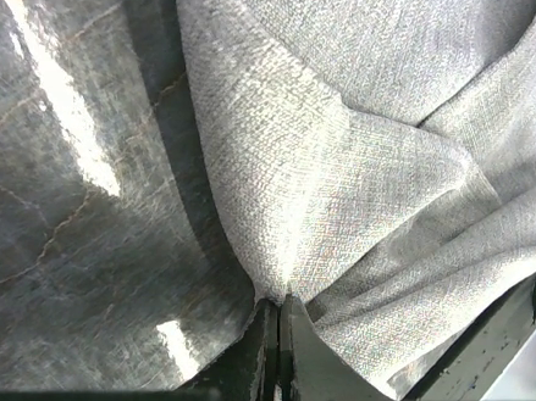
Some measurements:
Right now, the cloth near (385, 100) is seven centimetres from the gripper tips.
